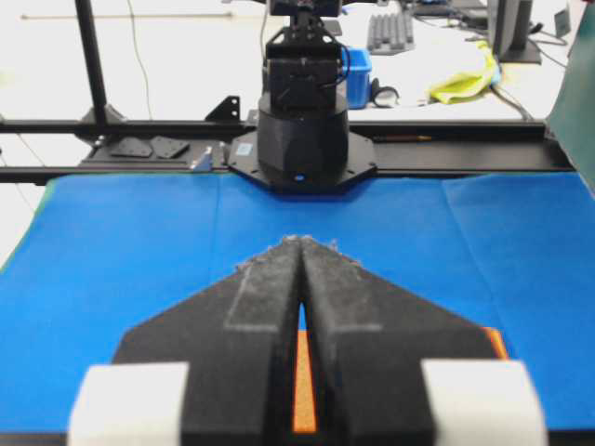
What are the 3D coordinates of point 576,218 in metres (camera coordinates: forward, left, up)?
(0.666, -0.312, 0.014)

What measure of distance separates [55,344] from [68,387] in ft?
0.181

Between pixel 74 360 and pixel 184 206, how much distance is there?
0.242 meters

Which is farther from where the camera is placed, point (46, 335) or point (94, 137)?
point (94, 137)

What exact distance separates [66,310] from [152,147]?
1.024ft

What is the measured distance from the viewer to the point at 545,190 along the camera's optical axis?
71.3 cm

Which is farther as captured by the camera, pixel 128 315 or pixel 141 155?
pixel 141 155

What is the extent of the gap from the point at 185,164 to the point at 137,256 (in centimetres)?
18.9

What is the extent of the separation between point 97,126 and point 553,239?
0.596 m

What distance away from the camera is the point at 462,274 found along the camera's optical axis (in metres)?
0.587

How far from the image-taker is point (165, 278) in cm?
58.6

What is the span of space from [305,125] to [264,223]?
115 mm

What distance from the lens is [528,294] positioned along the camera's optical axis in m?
0.563

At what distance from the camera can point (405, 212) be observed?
2.225 ft

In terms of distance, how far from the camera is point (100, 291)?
0.573 meters

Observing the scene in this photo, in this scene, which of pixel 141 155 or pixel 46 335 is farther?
pixel 141 155

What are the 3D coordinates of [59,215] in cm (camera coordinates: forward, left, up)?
(67.8, 26.3, 1.9)

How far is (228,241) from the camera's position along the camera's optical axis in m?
0.632

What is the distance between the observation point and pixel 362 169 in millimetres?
710

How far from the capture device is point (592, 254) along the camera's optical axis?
2.015ft

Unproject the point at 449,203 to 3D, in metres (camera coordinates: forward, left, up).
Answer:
(0.691, -0.178, 0.032)
